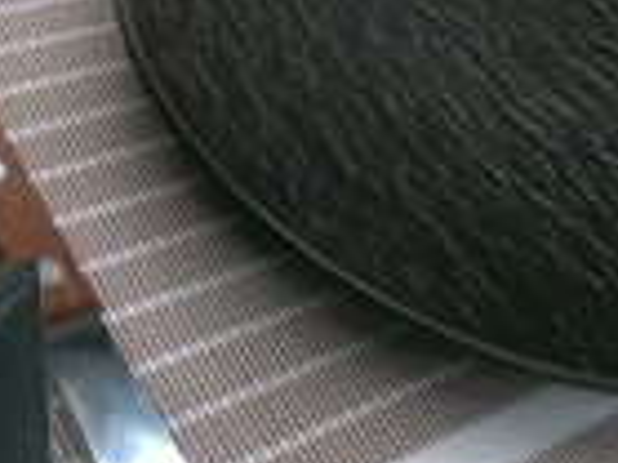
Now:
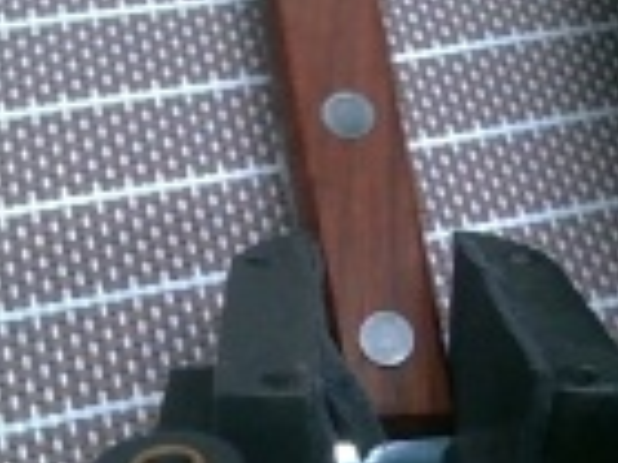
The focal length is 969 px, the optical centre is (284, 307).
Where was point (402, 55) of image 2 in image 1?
[11, 134]
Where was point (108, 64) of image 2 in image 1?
out of view
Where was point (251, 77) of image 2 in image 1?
out of view
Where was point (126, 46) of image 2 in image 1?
out of view
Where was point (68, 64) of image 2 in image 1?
out of view
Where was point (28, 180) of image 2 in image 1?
out of view
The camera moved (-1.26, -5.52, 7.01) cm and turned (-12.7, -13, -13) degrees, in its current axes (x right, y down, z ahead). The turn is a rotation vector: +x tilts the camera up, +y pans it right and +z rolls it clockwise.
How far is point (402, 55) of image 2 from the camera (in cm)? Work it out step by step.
Match in image 1: (11, 134)
Lens distortion: small
With the camera's turn undone = (11, 134) rotated by (12.7, 13, 13) degrees = (298, -126)
Shift in y = -126 - 55 = -181 px
Pixels from centre = -126 - 307 = -433 px
Depth = (focal length * move down - pixels from centre * move ahead) / shift = (969 * (-5.52) - (-433) * 7.01) / (-181) = (-5348.88 - (-3035.33)) / (-181) = -2313.55 / (-181) = 12.8 cm
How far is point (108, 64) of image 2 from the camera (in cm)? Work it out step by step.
Match in image 1: out of view, so can't triangulate
Depth by eye ~ 12.2 cm
